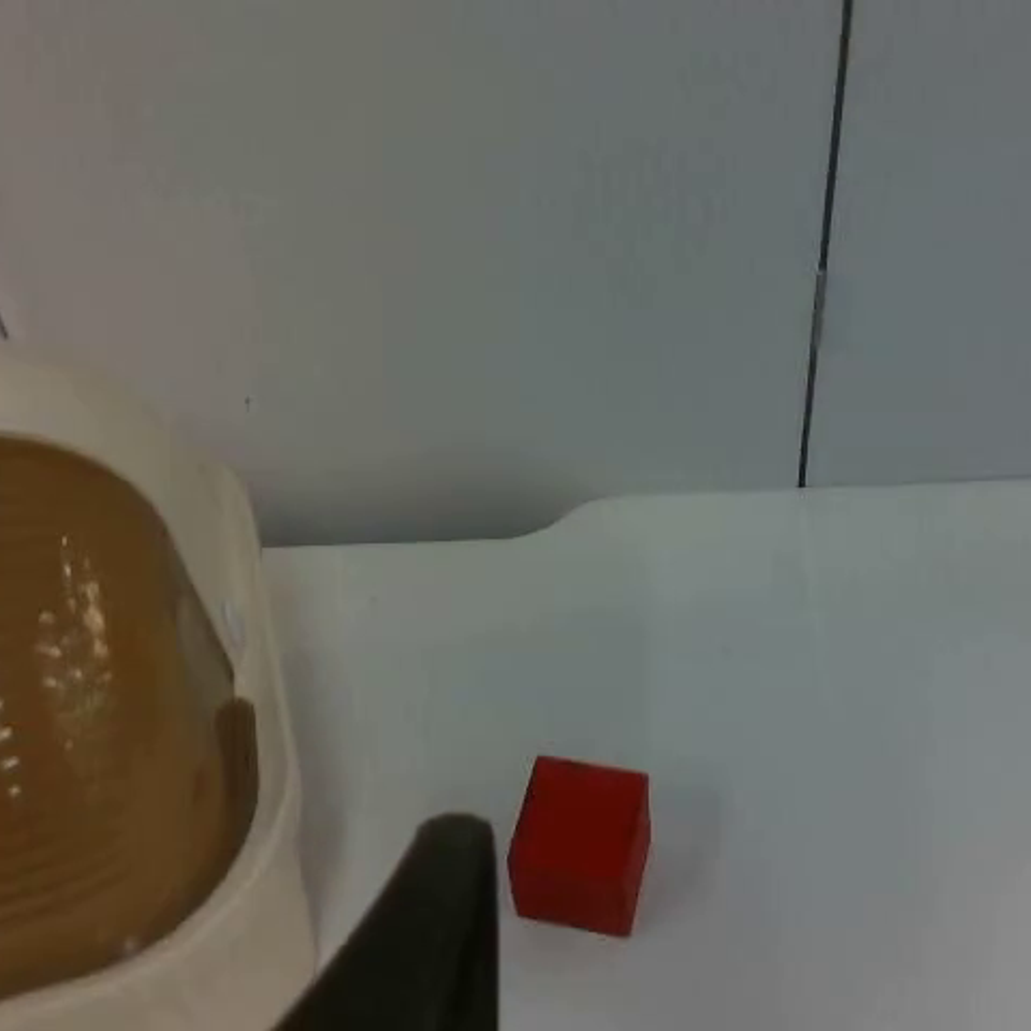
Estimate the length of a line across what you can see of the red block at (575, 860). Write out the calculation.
True size ≈ 6.7 cm
Opposite edges: (563, 923), (596, 765)
Size in the image = √((596 − 563)² + (923 − 765)²) = 161 px
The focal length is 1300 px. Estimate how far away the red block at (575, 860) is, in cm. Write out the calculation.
Depth = focal length × true size ÷ size in the image = 1300 × 6.7 ÷ 161 = 54.1 cm
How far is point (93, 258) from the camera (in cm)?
61.9
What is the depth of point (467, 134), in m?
0.574
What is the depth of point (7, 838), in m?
0.406
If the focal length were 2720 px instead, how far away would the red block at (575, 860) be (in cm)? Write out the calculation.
Depth = focal length × true size ÷ size in the image = 2720 × 6.7 ÷ 161 = 113.2 cm
